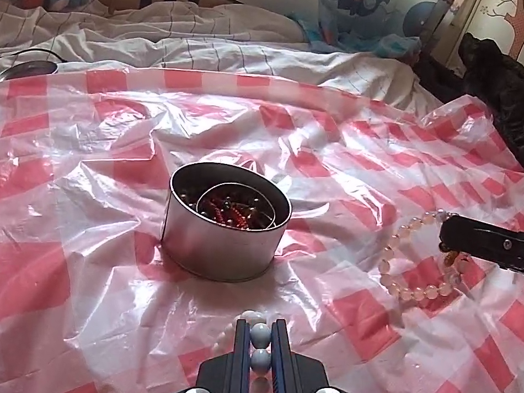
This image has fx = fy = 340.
the round metal tin real width (cm): 9
nearer item, the small round disc vs the red-and-white checked plastic sheet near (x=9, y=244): red-and-white checked plastic sheet
the red-and-white checked plastic sheet–the round metal tin near (x=227, y=238) distance (cm): 15
